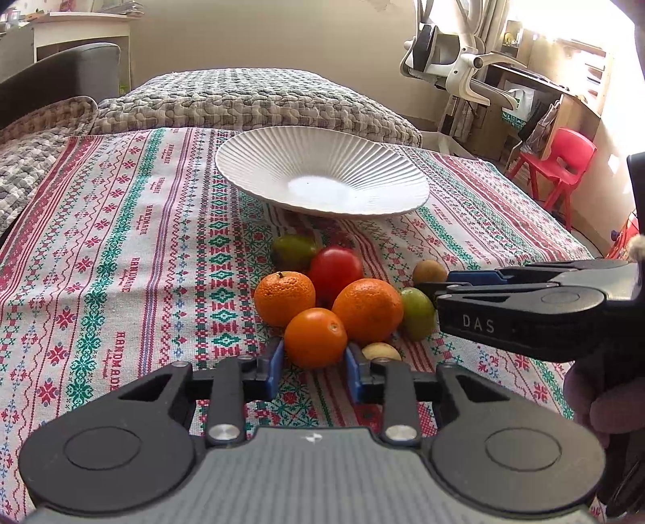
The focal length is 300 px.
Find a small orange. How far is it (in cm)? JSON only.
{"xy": [316, 336], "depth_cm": 14.5}
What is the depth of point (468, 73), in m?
0.89
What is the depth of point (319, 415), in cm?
14.1
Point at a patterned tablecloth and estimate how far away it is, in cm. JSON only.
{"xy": [121, 241], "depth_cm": 20.7}
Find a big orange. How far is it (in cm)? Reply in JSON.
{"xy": [367, 310], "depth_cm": 15.8}
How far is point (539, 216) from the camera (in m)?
0.39
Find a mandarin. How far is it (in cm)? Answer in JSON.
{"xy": [284, 297], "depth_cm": 16.4}
